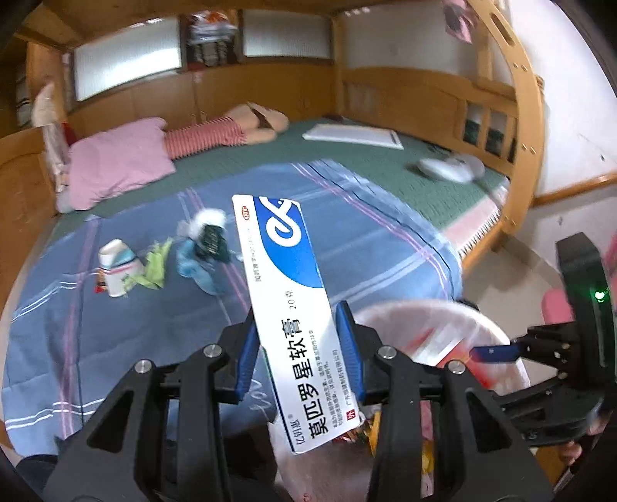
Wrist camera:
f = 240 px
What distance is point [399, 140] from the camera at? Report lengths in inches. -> Roughly 44.3 inches.
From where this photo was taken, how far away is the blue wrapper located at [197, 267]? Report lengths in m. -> Roughly 0.365 meters.
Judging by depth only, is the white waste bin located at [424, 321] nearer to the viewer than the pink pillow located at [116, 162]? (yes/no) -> Yes.
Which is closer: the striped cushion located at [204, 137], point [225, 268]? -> Closer: point [225, 268]
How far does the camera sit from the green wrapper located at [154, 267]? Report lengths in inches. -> Estimated at 13.6 inches.
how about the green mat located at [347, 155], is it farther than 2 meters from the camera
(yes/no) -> No.
